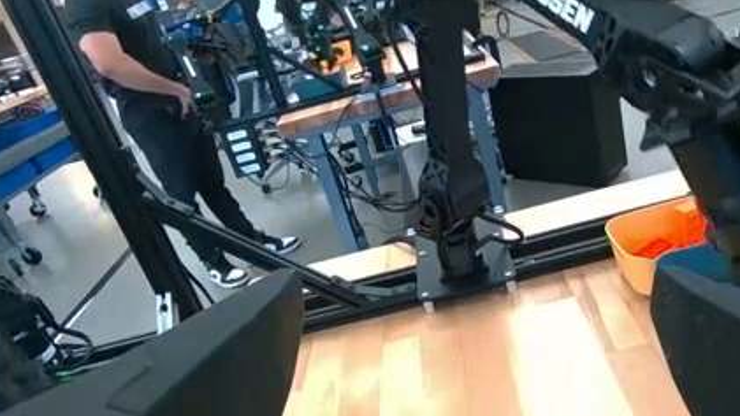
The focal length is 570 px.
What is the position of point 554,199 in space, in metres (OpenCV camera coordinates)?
(0.861, -0.042, 2.557)

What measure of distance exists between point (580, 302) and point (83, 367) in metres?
0.67

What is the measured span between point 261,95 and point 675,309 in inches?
82.68

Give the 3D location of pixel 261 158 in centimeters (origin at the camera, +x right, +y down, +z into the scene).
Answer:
(-37.1, -17.3, 202.4)

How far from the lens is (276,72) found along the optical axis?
2.08 meters

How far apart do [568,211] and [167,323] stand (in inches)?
21.91

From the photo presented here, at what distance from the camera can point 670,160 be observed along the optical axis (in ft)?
8.46

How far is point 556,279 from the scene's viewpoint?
2.232ft

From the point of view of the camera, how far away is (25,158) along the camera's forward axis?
150.74 inches

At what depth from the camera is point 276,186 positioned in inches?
146.06

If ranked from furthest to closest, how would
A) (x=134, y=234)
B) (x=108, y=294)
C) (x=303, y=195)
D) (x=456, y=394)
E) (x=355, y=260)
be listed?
1. (x=303, y=195)
2. (x=108, y=294)
3. (x=355, y=260)
4. (x=134, y=234)
5. (x=456, y=394)

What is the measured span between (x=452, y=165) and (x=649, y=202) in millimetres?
311

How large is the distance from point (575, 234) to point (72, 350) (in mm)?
710

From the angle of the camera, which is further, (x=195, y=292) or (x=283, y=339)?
(x=195, y=292)

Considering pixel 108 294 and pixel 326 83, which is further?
pixel 108 294

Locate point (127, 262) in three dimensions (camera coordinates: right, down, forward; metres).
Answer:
(-1.371, 0.308, 3.413)

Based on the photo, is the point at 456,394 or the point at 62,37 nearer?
the point at 456,394

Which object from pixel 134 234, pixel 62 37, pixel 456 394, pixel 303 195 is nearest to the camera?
pixel 456 394

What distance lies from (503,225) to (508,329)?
0.17m

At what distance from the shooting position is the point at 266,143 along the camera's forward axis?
2.09m

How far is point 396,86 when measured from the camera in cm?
187.6

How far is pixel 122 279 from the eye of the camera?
3208 mm

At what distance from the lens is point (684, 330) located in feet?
0.30
